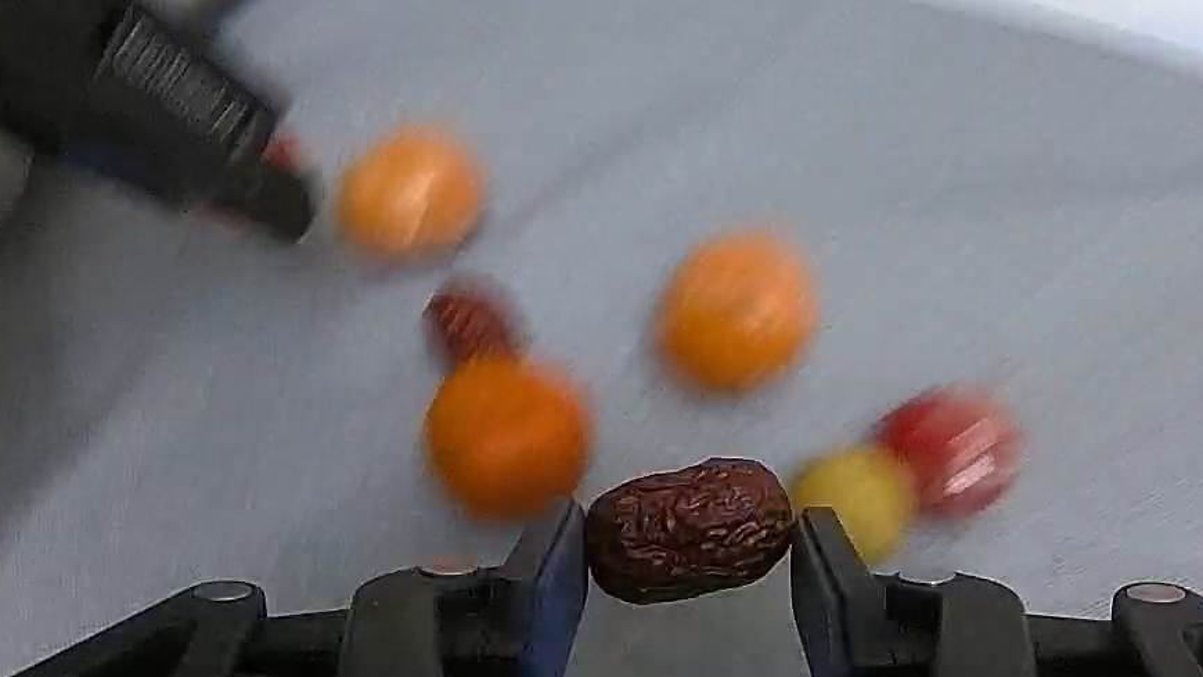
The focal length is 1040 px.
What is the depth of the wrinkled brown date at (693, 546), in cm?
14.6
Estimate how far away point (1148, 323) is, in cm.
26.7
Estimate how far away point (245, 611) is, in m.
0.09
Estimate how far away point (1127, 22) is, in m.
0.36
